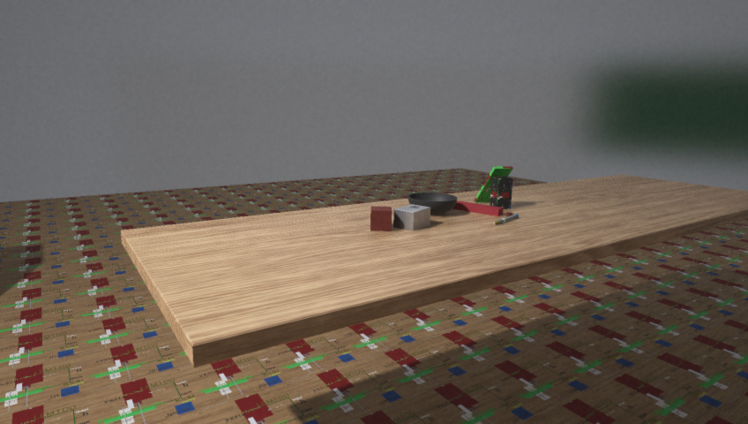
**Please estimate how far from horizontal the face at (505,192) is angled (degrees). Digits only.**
90

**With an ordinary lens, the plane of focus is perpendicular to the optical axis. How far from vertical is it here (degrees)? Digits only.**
12

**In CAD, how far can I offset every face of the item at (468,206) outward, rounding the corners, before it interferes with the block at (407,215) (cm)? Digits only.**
19.4

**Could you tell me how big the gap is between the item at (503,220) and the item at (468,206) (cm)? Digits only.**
3.6

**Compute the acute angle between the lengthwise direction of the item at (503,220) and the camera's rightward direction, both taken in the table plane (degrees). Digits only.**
48

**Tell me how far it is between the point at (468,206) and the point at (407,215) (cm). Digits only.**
26.9

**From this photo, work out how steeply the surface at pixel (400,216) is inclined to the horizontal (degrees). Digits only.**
90

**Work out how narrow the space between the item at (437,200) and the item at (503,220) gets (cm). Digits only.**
11.7

